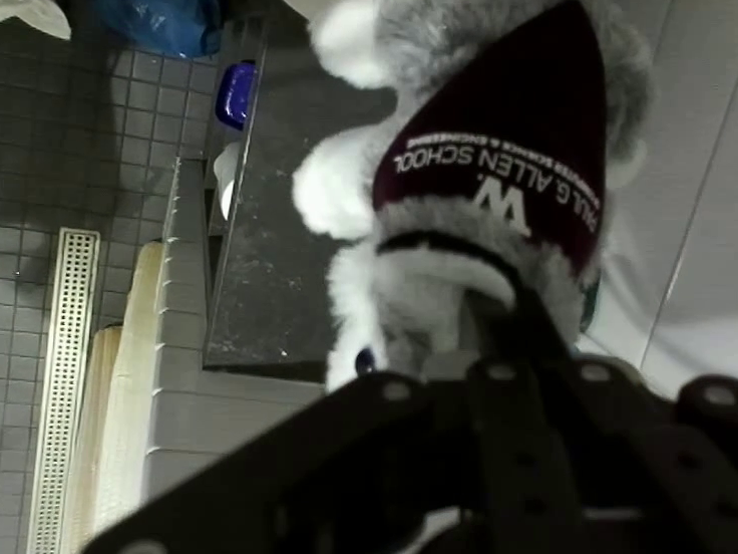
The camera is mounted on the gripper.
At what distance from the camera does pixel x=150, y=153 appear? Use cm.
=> approx. 134.2cm
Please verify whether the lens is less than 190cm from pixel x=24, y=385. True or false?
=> true
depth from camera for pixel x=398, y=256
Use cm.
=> approx. 16.2cm
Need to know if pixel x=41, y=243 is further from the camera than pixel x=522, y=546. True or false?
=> true
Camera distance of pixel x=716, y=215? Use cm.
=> approx. 35.9cm
